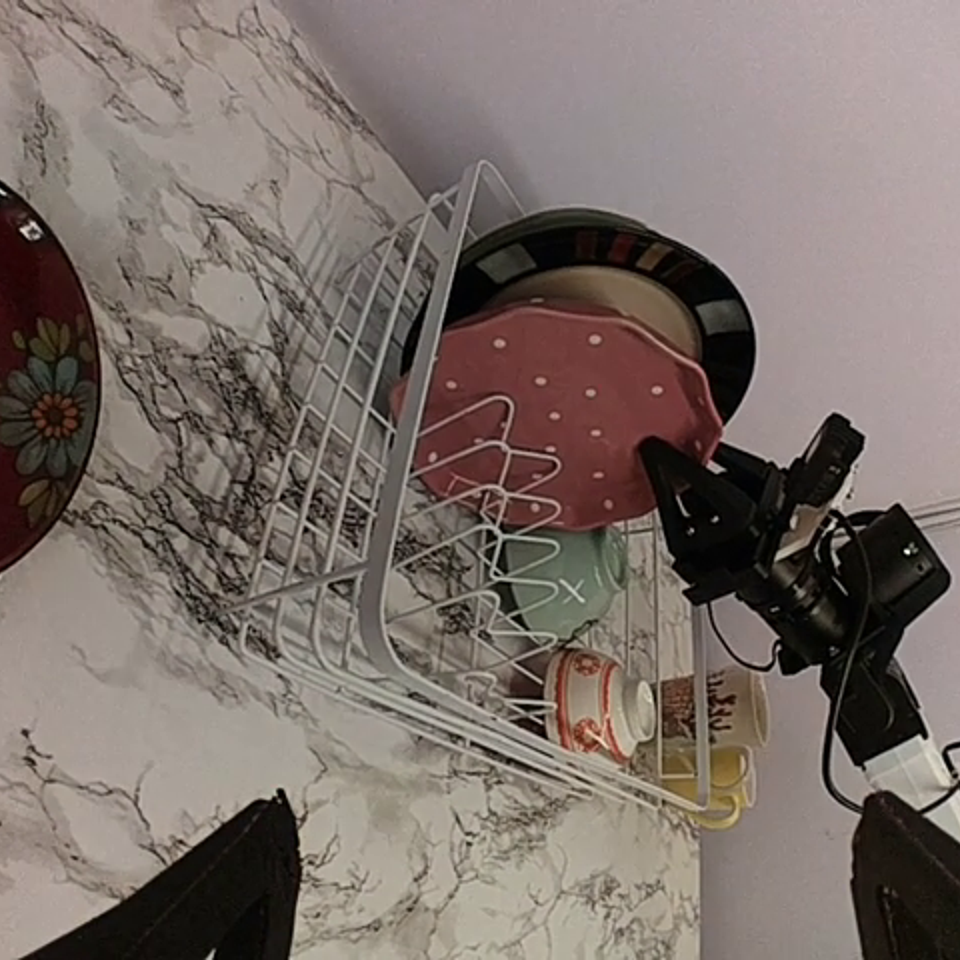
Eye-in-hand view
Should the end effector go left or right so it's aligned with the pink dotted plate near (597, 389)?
right

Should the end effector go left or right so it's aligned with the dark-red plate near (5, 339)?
left

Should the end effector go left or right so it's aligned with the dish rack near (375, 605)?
left

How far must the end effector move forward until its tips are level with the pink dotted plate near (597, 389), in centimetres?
31.5

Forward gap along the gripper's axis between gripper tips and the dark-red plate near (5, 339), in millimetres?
131

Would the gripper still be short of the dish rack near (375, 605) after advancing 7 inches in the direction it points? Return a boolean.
false

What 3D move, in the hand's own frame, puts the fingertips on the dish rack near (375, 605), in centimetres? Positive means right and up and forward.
[-6.1, -2.9, 10.8]

